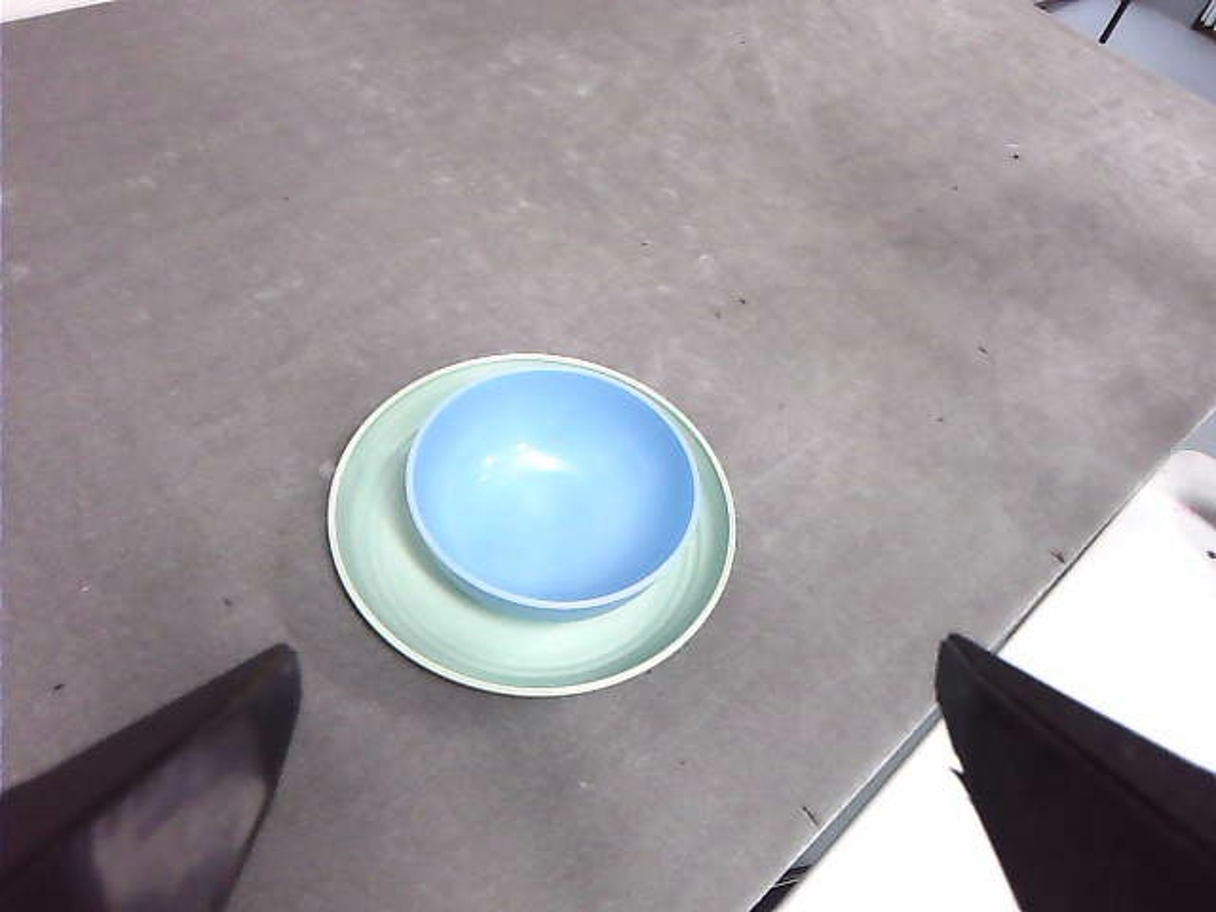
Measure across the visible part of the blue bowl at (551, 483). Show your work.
Real size: about 13.8 cm
Opposite edges: (456, 393), (647, 584)
Apparent size = sqrt((647 - 456)^2 + (584 - 393)^2) = 270 px
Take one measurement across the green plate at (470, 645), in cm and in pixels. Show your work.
Real size: about 20.2 cm
Opposite edges: (329, 525), (734, 525)
Apparent size = 734 - 329 = 405 px
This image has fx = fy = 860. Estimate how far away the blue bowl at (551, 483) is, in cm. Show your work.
Distance = focal length * real size / apparent size = 860 * 13.8 / 270 = 44.0 cm
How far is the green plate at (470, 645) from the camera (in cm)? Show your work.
Distance = focal length * real size / apparent size = 860 * 20.2 / 405 = 42.9 cm
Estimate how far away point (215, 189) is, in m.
0.571
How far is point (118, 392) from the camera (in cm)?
46.4
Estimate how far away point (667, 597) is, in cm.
42.8
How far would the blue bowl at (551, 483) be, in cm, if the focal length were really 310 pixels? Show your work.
Distance = focal length * real size / apparent size = 310 * 13.8 / 270 = 15.8 cm
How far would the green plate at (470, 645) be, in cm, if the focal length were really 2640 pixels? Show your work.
Distance = focal length * real size / apparent size = 2640 * 20.2 / 405 = 131.7 cm
